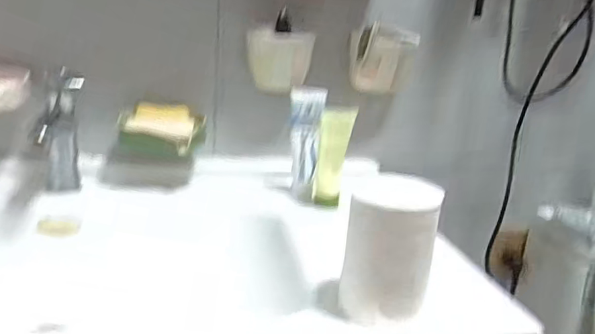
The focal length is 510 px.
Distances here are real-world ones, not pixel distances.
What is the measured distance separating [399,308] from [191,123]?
1.551 feet

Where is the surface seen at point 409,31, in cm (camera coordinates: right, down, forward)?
(19.7, -23.8, 89.9)

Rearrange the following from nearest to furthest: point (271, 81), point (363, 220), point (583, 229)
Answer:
1. point (363, 220)
2. point (271, 81)
3. point (583, 229)

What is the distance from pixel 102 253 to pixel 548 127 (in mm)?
863

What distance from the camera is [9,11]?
82.4cm

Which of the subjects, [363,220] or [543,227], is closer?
[363,220]

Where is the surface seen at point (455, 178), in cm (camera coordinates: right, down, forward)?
(31.1, 2.3, 101.0)

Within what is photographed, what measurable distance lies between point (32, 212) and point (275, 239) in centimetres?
35.3

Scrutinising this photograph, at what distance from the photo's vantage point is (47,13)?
85.1cm

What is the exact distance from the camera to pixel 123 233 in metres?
0.747

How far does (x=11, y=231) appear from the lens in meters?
0.730

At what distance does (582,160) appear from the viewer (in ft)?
3.208

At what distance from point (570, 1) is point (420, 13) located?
0.237m

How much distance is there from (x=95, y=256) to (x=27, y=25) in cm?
40.6

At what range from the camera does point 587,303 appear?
906 mm

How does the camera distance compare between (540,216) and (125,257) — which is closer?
(125,257)

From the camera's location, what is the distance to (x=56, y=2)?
0.853 metres

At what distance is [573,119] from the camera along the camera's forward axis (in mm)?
1005

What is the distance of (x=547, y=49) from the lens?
861 mm

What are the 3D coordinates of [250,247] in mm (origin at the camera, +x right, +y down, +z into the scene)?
(-67, 113, 725)

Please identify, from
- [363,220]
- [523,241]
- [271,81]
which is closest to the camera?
[363,220]

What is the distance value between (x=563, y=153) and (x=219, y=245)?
0.702 meters

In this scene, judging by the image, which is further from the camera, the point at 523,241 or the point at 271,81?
the point at 523,241
